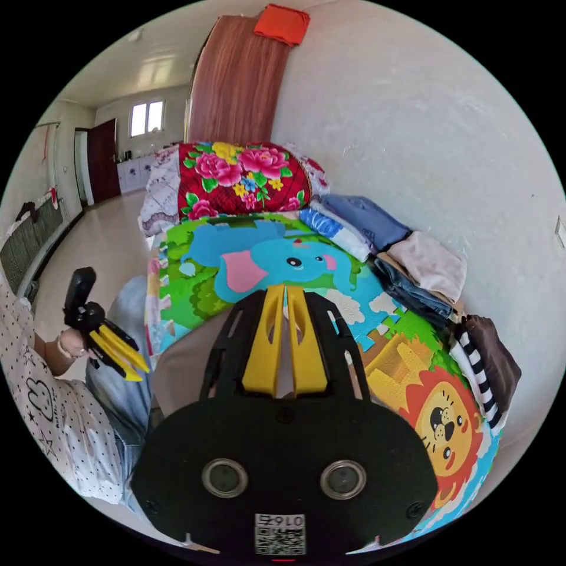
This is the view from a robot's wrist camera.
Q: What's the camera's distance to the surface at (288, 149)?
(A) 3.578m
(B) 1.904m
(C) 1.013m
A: (C)
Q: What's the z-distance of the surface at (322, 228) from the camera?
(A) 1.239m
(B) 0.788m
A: (B)
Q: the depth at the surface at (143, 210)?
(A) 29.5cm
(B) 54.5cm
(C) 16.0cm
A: (B)
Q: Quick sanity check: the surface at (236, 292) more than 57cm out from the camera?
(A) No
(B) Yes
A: (A)
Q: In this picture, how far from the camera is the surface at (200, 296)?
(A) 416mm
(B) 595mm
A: (A)
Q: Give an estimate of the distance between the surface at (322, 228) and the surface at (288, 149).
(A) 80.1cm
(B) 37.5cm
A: (A)
